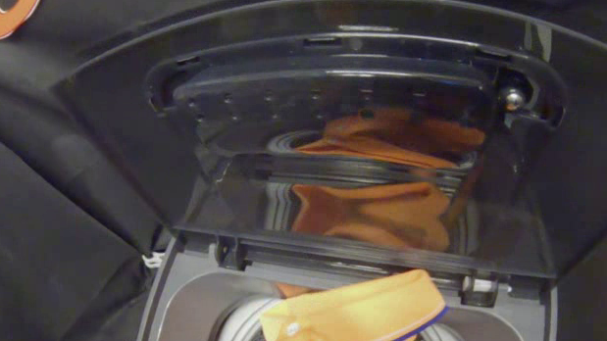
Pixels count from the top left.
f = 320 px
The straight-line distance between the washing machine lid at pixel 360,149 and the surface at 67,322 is 1162 mm.
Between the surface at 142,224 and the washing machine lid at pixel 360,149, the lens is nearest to the washing machine lid at pixel 360,149.
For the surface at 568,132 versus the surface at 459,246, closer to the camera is the surface at 568,132.
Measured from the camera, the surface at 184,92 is 144 mm away.
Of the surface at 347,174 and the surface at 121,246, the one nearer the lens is the surface at 347,174.
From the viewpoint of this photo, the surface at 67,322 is 723 mm away.
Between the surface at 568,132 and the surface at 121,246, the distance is 1061 mm.
